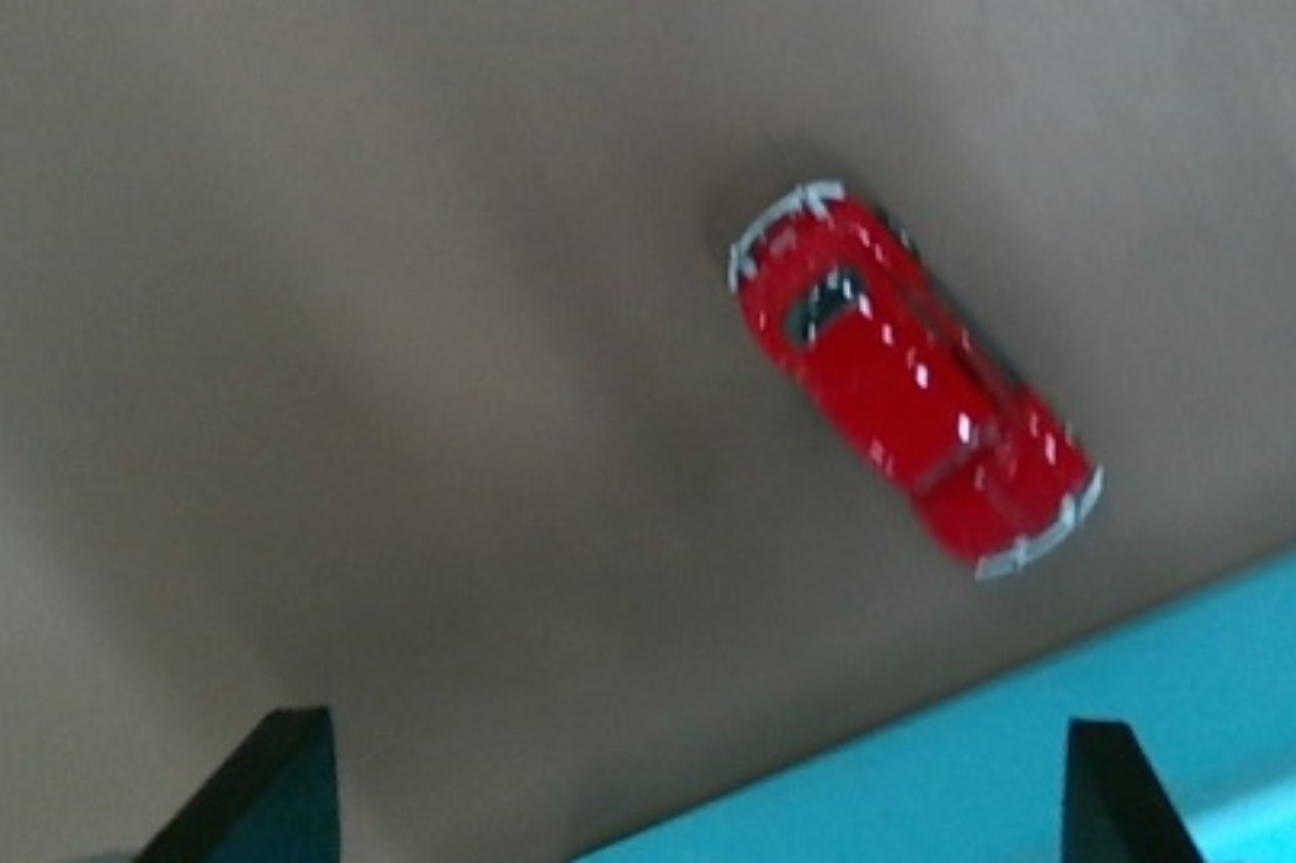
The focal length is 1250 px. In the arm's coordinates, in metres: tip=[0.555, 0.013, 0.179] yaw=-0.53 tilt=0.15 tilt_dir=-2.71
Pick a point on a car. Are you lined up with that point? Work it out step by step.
Car: pixel (845, 309)
Where the gripper would land: (795, 393)
Gap right in the picture ≈ 0.012 m
Gap up in the picture ≈ 0.022 m
Picture right, in the arm's axes = (cos(yaw), sin(yaw)) = (cos(-0.53), sin(-0.53)) = (0.863, -0.506)
Picture up, in the arm's axes = (-sin(yaw), cos(yaw)) = (0.506, 0.863)
Move = gap right * picture right + gap up * picture up = 0.012 * (0.863, -0.506) + 0.022 * (0.506, 0.863) = (0.021, 0.013) m
New position = tip + move = (0.555, 0.013) + (0.021, 0.013) = (0.576, 0.026) m
Length of the move = sqrt(0.021^2 + 0.013^2) = 0.025 m
Lined up (within 0.02 m)? 0.025 >= 0.02, so no
